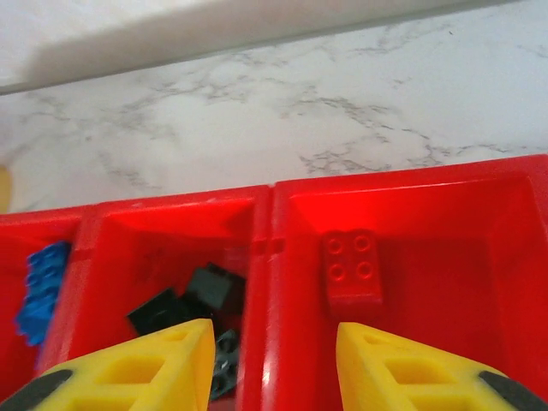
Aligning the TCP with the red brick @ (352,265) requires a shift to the right.
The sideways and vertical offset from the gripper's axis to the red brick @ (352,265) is 4.5 cm right and 4.2 cm down.
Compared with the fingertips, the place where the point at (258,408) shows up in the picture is lower.
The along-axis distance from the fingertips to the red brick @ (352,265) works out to 9.8 cm.
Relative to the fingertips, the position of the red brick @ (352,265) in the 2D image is higher.
